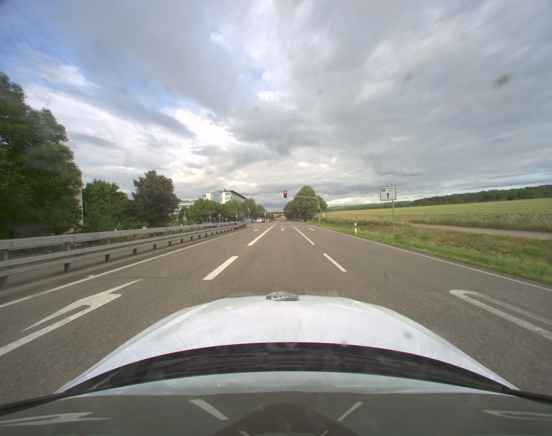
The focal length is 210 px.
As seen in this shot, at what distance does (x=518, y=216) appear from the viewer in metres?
13.9

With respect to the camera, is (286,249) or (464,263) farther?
(286,249)

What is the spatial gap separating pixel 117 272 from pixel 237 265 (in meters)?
3.43

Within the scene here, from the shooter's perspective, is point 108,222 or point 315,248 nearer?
point 315,248

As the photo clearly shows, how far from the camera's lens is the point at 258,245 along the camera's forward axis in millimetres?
11307

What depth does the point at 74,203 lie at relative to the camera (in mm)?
25915

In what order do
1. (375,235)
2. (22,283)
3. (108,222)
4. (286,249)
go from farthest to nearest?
(108,222) → (375,235) → (286,249) → (22,283)

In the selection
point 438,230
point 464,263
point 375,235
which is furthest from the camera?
point 375,235

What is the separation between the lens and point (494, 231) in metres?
12.6

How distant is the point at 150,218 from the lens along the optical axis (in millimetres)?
28453

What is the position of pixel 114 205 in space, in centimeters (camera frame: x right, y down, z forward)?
(-3697, -250, 4611)

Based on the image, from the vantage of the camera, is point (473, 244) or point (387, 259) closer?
point (387, 259)

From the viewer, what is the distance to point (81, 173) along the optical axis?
642 inches

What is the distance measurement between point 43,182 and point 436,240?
25480mm

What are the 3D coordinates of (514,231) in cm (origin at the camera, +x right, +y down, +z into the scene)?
(1358, 85, 1195)

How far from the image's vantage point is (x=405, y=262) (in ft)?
22.0

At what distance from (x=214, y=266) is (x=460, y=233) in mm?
13765

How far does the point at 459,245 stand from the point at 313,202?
6513 centimetres

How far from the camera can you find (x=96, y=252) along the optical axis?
6416 millimetres

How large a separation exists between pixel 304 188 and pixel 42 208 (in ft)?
226

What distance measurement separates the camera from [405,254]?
806 centimetres

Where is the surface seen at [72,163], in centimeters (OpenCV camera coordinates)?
(-1548, -394, 1542)

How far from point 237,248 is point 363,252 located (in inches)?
231
